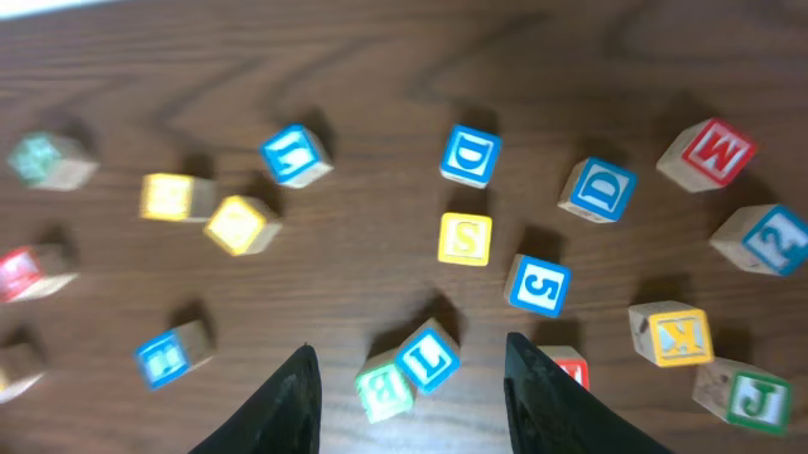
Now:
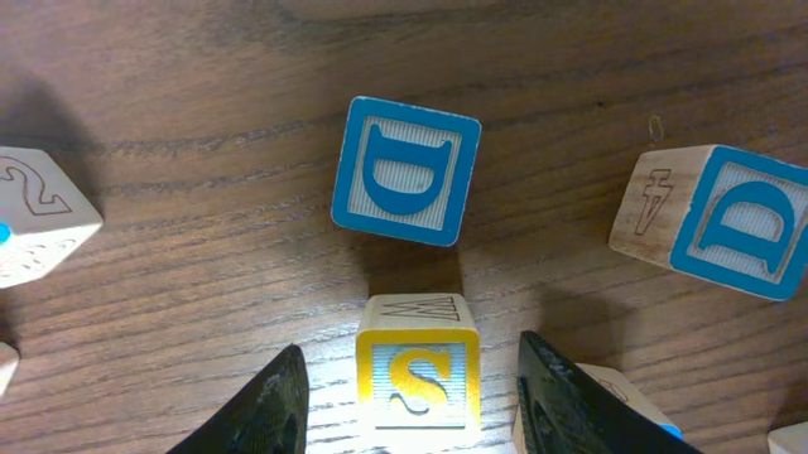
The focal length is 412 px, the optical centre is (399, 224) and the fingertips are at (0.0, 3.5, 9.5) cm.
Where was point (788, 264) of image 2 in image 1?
[616, 204]
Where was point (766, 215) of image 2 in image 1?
[608, 185]
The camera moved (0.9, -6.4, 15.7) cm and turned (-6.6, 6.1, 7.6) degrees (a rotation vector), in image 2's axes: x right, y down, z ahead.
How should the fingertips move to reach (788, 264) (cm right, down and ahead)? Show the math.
In image 1: (616, 204)
Lens distortion: small
With the camera's turn undone = (616, 204) rotated by (6.6, -6.1, -7.6) degrees = (558, 133)
Shift in x = 558 − 788 = -230 px
Pixels from centre = 558 − 399 = 159 px
Depth = (focal length × move right − pixels from centre × move ahead) / shift = (412 × 0.9 − 159 × 15.7) / (-230) = (370.8 − 2496.3) / (-230) = -2125.5 / (-230) = 9.2 cm
Right of the camera ≈ 8.8 cm
Down from the camera ≈ 0.9 cm
From the fingertips = (right, down, depth) − fingertips = (8.8, 0.9, 9.2) − (0.0, 3.5, 9.5) = (8.8, -2.6, -0.3) cm
Between the fingers? no
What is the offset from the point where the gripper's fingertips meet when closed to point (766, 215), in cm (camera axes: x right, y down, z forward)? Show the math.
In image 1: (608, 185)
Lens distortion: small
With the camera's turn undone = (608, 185) rotated by (6.6, -6.1, -7.6) degrees = (549, 115)
Shift in x = 549 − 766 = -217 px
Pixels from centre = 549 − 399 = 150 px
Depth = (focal length × move right − pixels from centre × move ahead) / shift = (412 × 0.9 − 150 × 15.7) / (-217) = (370.8 − 2355) / (-217) = -1984.2 / (-217) = 9.1 cm
Right of the camera = (x − centre x) × depth / focal length = (766 − 399) × 9.1 / 412 = 8.1 cm
Down from the camera = (y − centre y) × depth / focal length = (215 − 224) × 9.1 / 412 = -0.2 cm
From the fingertips = (right, down, depth) − fingertips = (8.1, -0.2, 9.1) − (0.0, 3.5, 9.5) = (8.1, -3.7, -0.4) cm
Between the fingers? no
